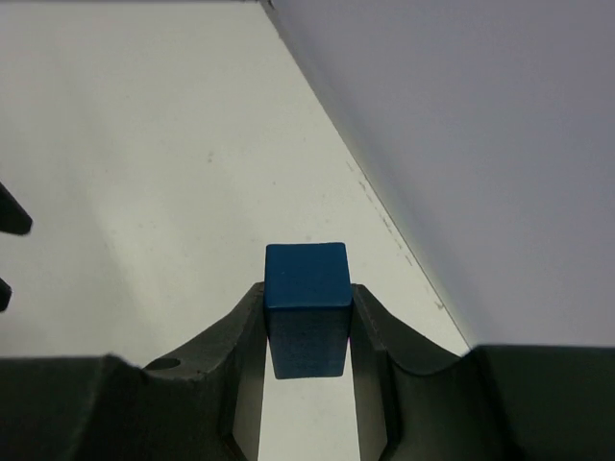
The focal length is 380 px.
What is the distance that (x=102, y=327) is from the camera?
15.34 inches

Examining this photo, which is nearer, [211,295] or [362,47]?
[211,295]

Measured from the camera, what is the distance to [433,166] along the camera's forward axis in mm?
574

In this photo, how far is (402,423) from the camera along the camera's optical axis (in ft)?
0.199

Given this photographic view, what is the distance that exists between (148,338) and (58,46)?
394mm

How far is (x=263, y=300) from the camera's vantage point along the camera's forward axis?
12.3cm

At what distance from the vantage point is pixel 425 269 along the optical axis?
59.1cm

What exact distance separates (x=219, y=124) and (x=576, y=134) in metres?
0.445

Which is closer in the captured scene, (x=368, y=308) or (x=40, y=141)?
(x=368, y=308)

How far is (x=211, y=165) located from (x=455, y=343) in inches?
17.20

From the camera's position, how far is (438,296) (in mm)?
582

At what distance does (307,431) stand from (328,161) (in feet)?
1.240

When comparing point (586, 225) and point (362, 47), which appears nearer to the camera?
point (586, 225)

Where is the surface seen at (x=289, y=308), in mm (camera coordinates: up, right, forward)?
(-23, -8, 123)

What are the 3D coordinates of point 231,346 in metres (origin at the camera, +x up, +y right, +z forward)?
(-0.024, -0.019, 0.084)

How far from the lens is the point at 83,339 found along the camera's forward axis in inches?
14.93

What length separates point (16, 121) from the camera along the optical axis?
0.427 meters
